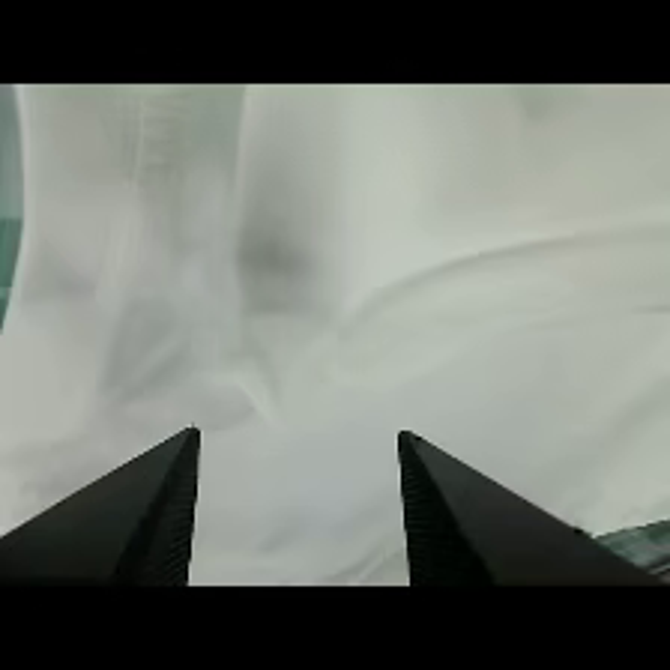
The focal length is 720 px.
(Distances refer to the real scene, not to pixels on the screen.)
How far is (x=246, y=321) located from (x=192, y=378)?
2.5 cm

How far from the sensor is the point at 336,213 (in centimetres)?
20.9

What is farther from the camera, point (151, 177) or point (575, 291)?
point (575, 291)

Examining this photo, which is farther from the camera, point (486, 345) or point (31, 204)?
point (486, 345)

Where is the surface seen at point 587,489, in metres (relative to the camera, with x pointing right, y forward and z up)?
(0.171, 0.447, -0.089)

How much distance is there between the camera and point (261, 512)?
0.967 ft

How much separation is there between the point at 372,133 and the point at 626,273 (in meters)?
0.167

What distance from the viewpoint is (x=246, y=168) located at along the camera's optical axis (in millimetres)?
185

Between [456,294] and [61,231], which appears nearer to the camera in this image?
[61,231]

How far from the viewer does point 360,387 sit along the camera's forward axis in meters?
0.272

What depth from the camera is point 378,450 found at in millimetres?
306

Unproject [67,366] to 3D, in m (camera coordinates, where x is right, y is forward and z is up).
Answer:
(-0.068, 0.200, -0.006)

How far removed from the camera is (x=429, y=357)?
28.1cm

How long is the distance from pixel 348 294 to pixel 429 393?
0.264 ft

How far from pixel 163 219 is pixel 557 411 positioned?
0.249 meters

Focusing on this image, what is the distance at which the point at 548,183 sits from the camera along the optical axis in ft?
0.809

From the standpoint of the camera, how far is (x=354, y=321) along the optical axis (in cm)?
24.6

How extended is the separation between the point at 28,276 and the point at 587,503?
396 mm

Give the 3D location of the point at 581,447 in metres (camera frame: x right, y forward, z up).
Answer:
(0.151, 0.402, -0.056)

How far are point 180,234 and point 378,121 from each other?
6.1 cm

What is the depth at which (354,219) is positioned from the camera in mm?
215
